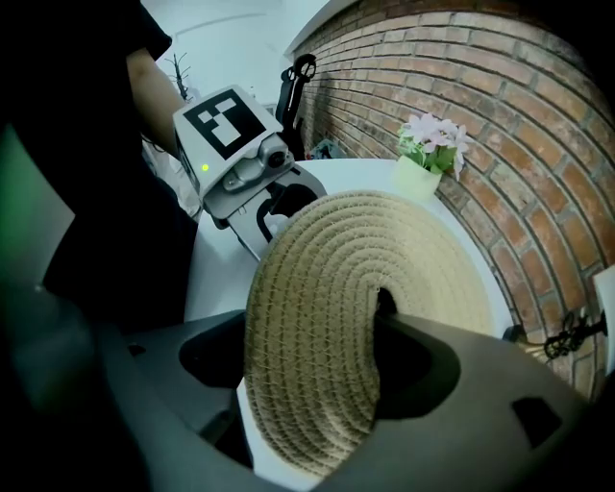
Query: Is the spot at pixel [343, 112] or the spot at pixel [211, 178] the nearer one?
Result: The spot at pixel [211, 178], it seems.
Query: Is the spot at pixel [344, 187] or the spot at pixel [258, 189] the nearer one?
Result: The spot at pixel [258, 189], it seems.
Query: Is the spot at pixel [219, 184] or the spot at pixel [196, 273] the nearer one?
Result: The spot at pixel [219, 184], it seems.
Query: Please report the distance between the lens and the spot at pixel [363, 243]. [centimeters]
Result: It's 9.6 centimeters away.
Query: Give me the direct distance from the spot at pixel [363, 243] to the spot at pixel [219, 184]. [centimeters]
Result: That's roughly 13.3 centimeters.
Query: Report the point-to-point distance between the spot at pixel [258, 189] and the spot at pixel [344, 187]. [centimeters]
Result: The distance is about 25.0 centimeters.
